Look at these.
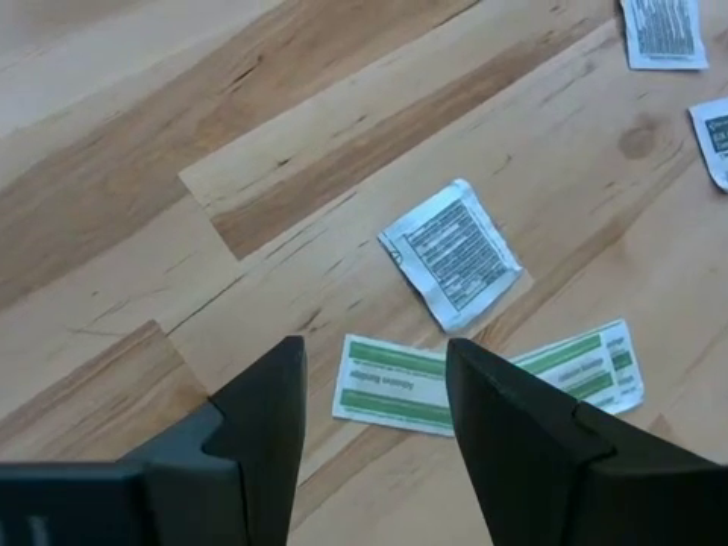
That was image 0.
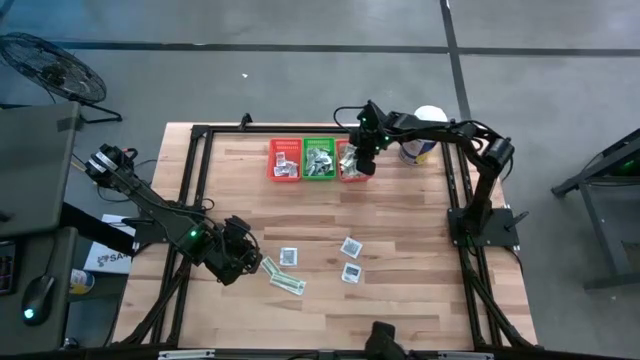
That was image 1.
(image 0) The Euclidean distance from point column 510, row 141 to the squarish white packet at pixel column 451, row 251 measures 7.0 centimeters.
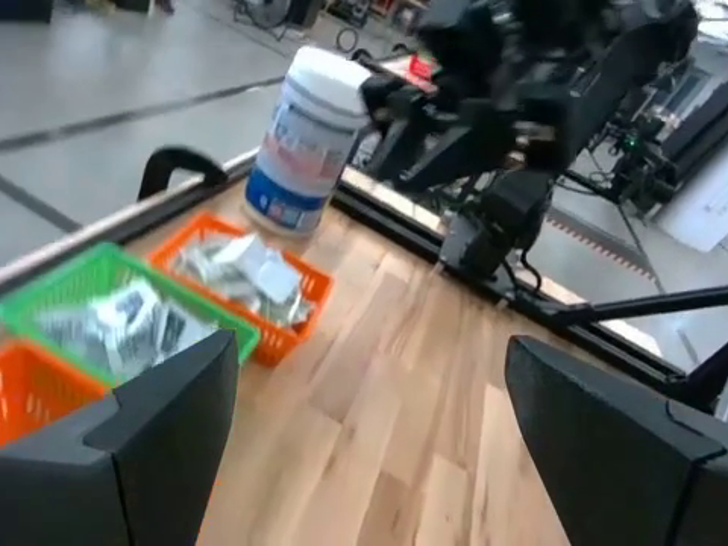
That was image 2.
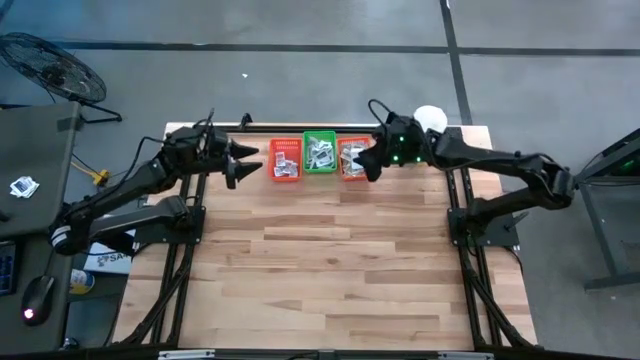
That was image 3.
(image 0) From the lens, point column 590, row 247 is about 25.8 centimeters away.
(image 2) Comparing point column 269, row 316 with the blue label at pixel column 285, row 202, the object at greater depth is the blue label at pixel column 285, row 202.
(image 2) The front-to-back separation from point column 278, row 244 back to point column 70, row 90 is 194.0 centimeters.
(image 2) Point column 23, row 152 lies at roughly 195.0 centimeters from the camera.
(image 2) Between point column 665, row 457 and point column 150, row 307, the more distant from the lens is point column 150, row 307.
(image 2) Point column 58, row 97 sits 242.6 centimeters from the camera.
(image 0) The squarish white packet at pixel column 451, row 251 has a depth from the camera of 22.7 centimeters.
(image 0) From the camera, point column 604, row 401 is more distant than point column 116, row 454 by 7.1 centimeters.
